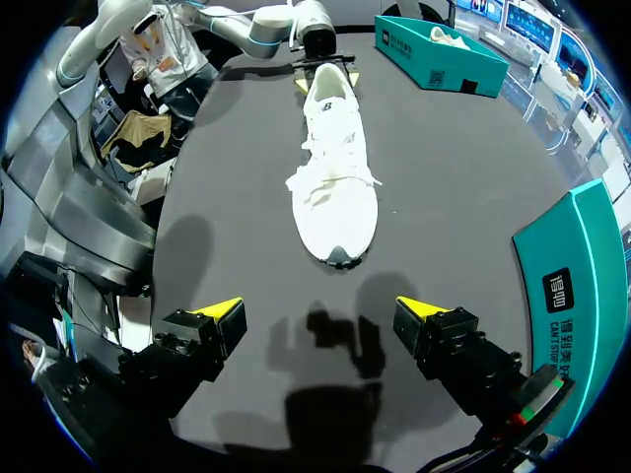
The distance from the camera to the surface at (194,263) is 28.1 centimeters.
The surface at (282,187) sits 31.3 centimeters from the camera.
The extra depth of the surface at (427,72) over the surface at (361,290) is 10.7 centimeters.
